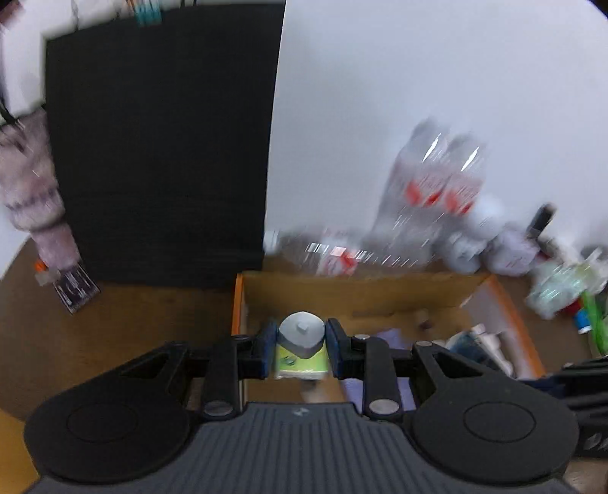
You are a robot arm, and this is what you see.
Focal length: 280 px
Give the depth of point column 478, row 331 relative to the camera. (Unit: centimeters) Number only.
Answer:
30.2
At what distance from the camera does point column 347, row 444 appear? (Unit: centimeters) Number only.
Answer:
4.7
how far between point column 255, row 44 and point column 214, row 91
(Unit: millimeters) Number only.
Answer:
50
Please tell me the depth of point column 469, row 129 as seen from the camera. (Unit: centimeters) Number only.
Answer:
33.3
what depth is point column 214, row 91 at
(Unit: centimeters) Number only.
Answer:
19.3
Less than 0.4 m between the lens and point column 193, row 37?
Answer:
yes
